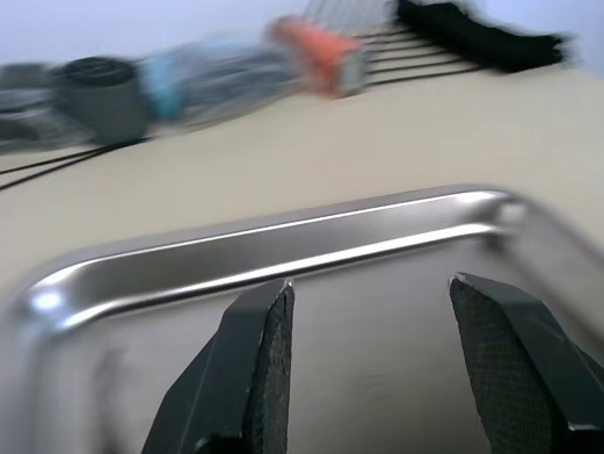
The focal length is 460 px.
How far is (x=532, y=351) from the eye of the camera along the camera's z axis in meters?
0.06

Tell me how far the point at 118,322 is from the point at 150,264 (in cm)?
3.3

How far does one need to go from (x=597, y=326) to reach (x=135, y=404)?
23.8cm

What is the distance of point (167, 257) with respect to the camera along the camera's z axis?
9.62 inches

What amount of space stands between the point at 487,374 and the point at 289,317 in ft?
0.14

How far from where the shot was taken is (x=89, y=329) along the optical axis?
0.723 feet

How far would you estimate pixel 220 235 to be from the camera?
25.3cm

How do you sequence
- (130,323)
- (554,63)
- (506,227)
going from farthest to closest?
(554,63) → (506,227) → (130,323)

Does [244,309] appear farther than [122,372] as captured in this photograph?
No

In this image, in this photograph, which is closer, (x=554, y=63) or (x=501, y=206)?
(x=501, y=206)

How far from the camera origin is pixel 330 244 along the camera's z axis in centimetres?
27.2

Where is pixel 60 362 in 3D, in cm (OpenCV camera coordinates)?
(-10.5, 5.9, 20.1)

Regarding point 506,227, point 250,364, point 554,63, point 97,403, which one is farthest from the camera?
point 554,63

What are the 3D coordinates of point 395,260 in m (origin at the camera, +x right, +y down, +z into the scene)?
(0.058, 0.021, 0.278)

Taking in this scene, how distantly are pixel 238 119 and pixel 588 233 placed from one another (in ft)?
1.02

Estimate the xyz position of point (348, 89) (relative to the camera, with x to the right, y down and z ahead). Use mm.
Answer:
(48, -141, 474)

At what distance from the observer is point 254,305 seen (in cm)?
7.8

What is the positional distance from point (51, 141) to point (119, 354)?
0.23 metres

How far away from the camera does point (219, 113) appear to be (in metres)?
0.42

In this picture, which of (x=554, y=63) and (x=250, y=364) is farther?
(x=554, y=63)

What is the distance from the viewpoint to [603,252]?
24.9cm

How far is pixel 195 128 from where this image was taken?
0.43m

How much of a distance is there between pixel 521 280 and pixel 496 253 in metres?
0.03
